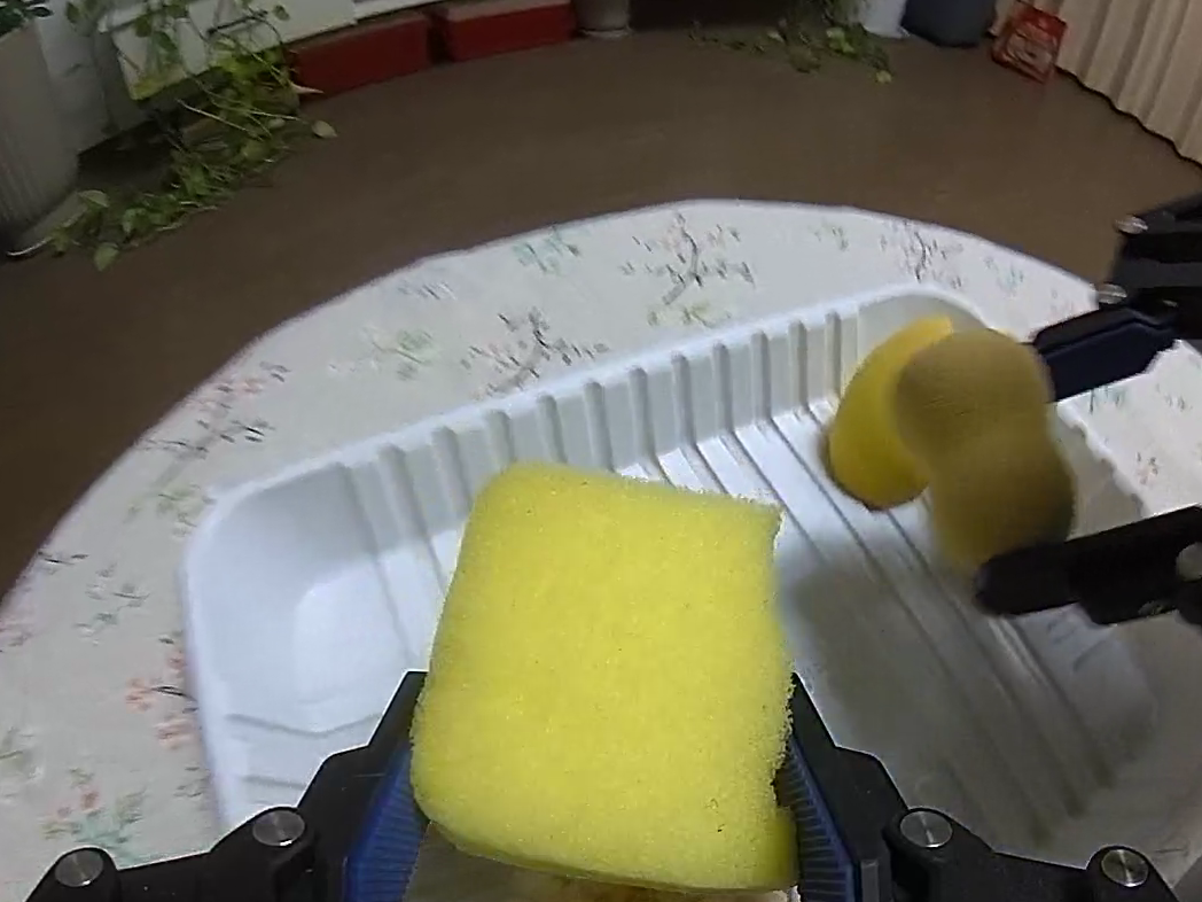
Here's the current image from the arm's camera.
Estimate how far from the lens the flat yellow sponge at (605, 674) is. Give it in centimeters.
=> 9.8 cm
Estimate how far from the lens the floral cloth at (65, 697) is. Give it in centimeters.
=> 16.6 cm
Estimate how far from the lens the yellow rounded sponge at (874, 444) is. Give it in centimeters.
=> 20.1 cm
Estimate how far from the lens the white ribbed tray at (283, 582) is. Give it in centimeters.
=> 18.1 cm
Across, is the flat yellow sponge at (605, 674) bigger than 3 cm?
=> Yes
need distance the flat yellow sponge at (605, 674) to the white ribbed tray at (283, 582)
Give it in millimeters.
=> 121 mm
